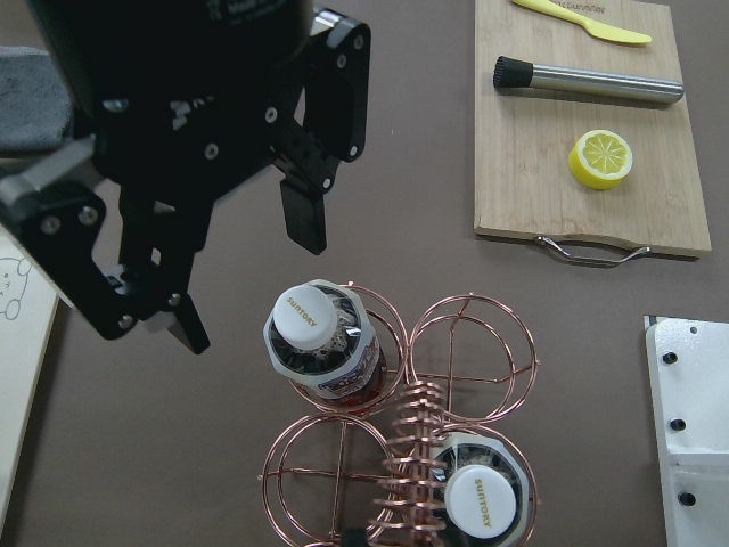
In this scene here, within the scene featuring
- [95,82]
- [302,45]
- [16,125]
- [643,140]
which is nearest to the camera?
[95,82]

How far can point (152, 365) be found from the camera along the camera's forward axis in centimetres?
46.2

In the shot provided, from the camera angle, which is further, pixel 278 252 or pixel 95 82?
pixel 278 252

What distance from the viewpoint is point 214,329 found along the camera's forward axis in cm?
47.6

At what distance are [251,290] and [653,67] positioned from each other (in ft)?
1.703

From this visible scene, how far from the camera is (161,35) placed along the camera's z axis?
6.01 inches

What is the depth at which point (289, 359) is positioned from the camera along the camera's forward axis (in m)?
0.304

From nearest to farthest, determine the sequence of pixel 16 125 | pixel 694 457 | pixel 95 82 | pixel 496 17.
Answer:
pixel 95 82 → pixel 694 457 → pixel 16 125 → pixel 496 17

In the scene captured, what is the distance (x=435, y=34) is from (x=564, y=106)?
16.8 cm

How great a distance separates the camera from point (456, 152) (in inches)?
21.99

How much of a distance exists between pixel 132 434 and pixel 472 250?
13.69 inches

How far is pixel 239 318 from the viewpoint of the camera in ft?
1.579

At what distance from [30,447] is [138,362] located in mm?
105

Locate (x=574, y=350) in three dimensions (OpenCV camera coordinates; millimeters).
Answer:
(196, 69, 495)

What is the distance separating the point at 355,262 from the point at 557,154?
0.800 feet

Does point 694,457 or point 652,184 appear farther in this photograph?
point 652,184

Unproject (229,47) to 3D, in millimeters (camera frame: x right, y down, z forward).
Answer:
(-43, -73, 169)

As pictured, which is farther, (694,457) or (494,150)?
(494,150)

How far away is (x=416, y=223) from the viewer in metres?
0.527

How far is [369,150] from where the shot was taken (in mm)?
551

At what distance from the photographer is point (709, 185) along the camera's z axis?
22.42 inches

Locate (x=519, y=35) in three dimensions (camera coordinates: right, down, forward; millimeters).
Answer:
(177, -275, 605)

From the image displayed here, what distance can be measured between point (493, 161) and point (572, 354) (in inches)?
8.17
